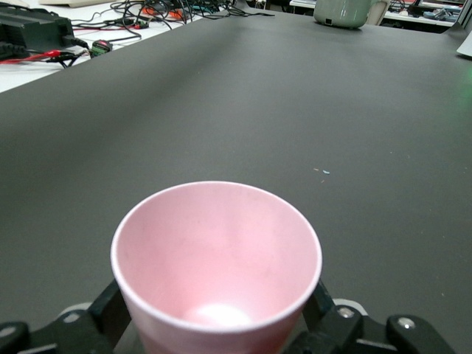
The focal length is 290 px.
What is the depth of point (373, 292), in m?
0.187
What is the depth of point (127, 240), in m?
0.115
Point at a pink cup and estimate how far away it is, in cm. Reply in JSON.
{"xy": [217, 259], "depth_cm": 15.4}
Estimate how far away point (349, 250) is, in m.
0.214
